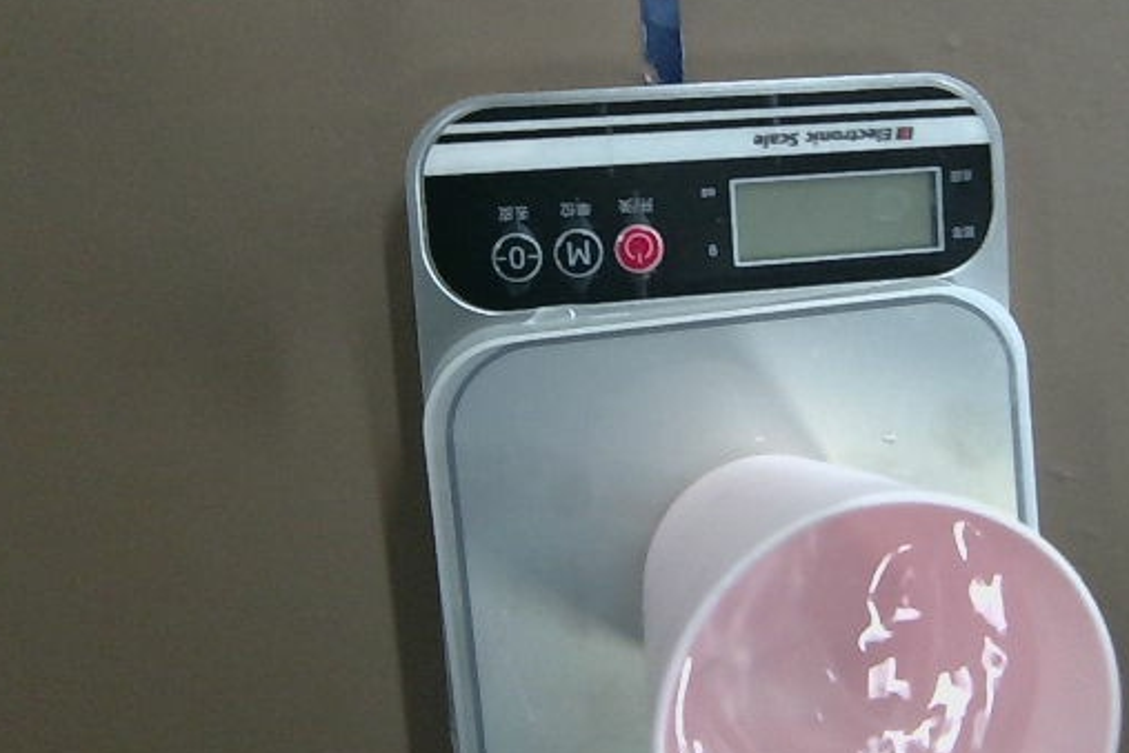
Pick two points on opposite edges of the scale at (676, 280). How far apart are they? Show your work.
True span ≈ 14.3 cm
Edges: (428, 458), (1027, 416)
Span in pixels = √((1027 − 428)² + (458 − 416)²) = 600 px
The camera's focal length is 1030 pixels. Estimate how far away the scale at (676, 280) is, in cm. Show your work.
Depth = focal length × true span ÷ span in pixels = 1030 × 14.3 ÷ 600 = 24.5 cm
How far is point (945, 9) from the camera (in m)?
0.282
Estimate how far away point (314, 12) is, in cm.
25.5
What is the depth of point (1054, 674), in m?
0.203
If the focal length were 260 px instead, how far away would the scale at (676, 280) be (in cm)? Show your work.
Depth = focal length × true span ÷ span in pixels = 260 × 14.3 ÷ 600 = 6.2 cm
